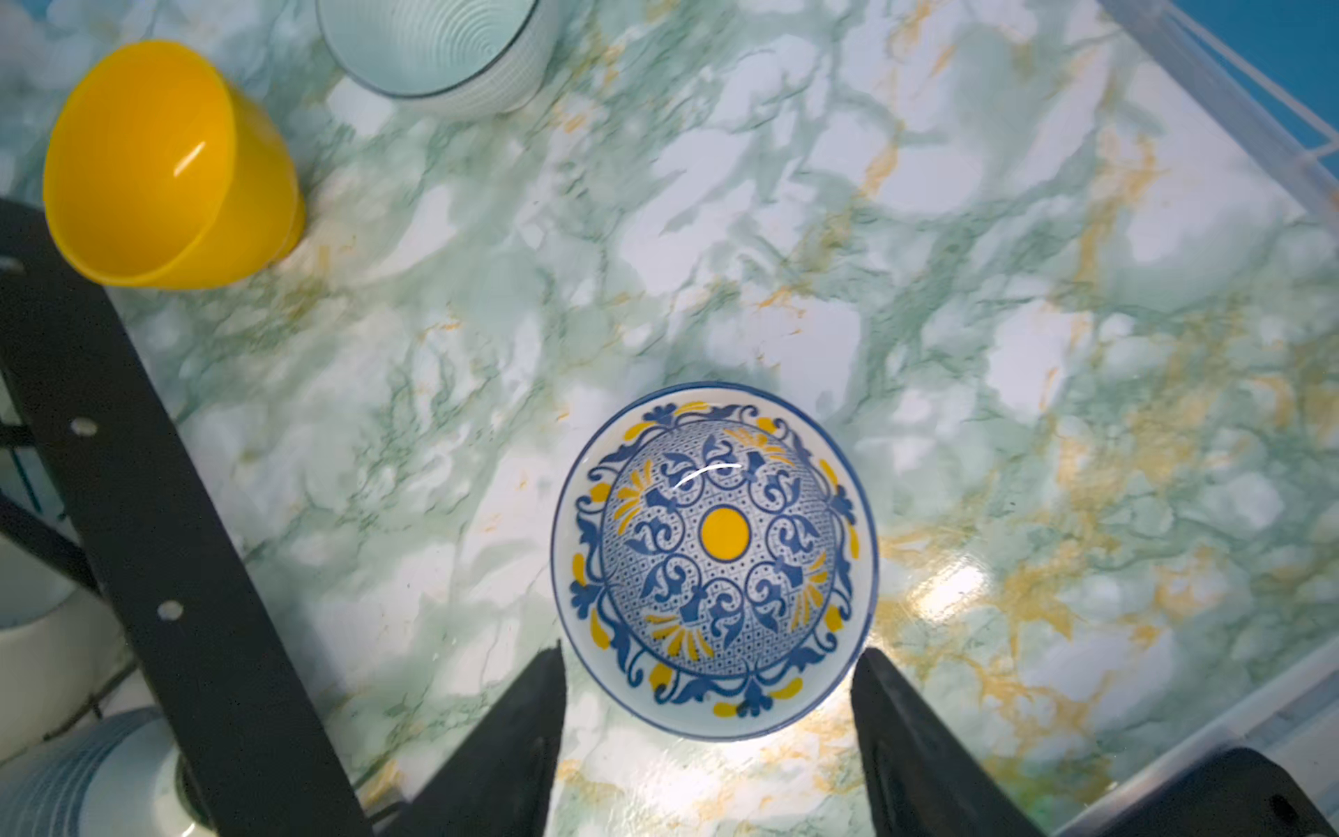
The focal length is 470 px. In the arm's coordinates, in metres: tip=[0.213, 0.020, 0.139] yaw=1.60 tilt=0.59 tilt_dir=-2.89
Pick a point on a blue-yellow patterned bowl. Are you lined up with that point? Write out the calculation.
Blue-yellow patterned bowl: pixel (717, 559)
Spot straight below the gripper: (735, 560)
Gap right in the image ≈ -0.008 m
Gap up in the image ≈ 0.000 m
Image right, in the arm's axes = (cos(yaw), sin(yaw)) = (cos(1.60), sin(1.60)) = (-0.029, 1.000)
Image up, in the arm's axes = (-sin(yaw), cos(yaw)) = (-1.000, -0.029)
Move = gap right × image right + gap up × image up = -0.008 × (-0.029, 1.000) + 0.000 × (-1.000, -0.029) = (0.000, -0.008) m
Goal = tip + move = (0.213, 0.020) + (0.000, -0.008) = (0.213, 0.012) m
Distance to move = √(0.000² + (-0.008)²) = 0.008 m
Lined up (within 0.02 m)? 0.008 < 0.02, so yes
